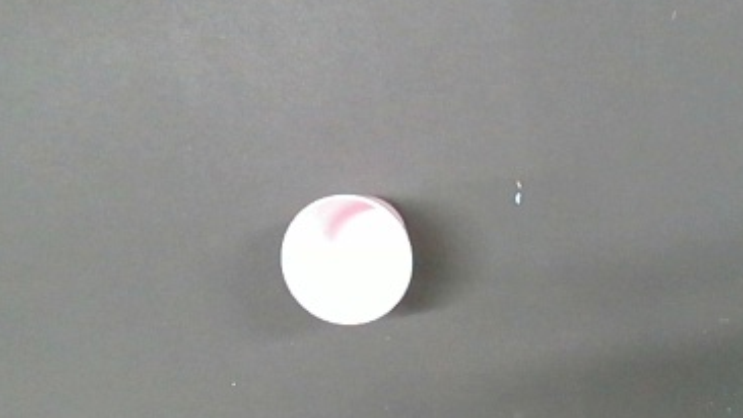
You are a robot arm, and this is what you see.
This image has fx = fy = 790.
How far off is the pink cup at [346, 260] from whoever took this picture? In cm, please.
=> 46.8 cm
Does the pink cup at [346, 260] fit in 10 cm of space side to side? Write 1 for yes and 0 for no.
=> 1
